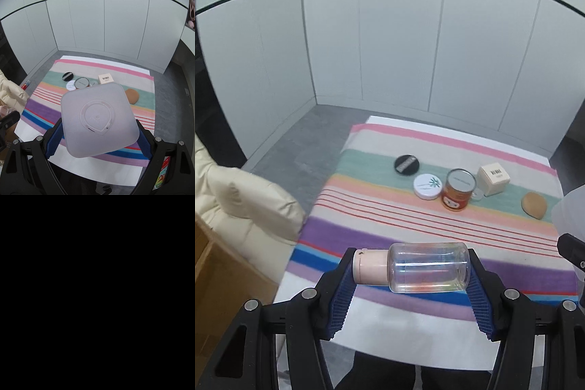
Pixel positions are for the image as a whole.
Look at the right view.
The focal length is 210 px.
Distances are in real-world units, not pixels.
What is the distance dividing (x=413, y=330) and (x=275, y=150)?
1.32m

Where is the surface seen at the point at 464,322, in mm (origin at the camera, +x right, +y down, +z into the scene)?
(111, 197, 263)

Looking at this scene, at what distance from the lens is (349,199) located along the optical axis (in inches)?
15.77

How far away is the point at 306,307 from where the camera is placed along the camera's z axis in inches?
2.62

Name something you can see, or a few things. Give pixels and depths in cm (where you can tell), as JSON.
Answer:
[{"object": "clear bottle", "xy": [427, 271]}, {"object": "can", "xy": [459, 190], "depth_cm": 33.9}, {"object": "cream jacket", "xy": [223, 195]}, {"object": "striped cloth", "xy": [444, 239]}, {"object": "white cabinet doors", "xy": [397, 45], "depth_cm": 97.8}]

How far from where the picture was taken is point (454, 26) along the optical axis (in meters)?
0.78

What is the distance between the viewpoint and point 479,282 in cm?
8.0

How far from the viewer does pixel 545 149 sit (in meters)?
1.09

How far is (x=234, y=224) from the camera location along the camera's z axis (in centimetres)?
41.2

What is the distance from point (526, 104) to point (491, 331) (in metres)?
1.30

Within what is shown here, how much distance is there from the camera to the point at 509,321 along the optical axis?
57 mm

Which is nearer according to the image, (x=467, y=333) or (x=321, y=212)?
(x=467, y=333)

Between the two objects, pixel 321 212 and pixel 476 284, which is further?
pixel 321 212

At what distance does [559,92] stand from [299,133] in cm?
164.2

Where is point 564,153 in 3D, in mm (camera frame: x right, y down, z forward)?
(1380, -349, 1216)

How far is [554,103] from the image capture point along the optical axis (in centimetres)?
83.9

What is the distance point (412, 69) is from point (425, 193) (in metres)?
1.01

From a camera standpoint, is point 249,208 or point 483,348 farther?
point 249,208
